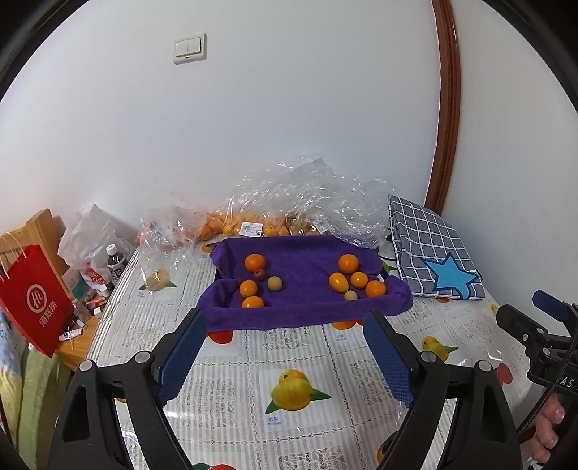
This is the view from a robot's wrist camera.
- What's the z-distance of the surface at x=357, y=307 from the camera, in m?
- ~0.352 m
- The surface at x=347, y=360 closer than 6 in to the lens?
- no
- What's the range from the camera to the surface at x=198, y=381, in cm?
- ~25.6 cm
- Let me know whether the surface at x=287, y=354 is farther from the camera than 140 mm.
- yes
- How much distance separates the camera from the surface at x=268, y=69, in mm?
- ~435 mm
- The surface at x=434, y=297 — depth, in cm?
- ~38.4 cm
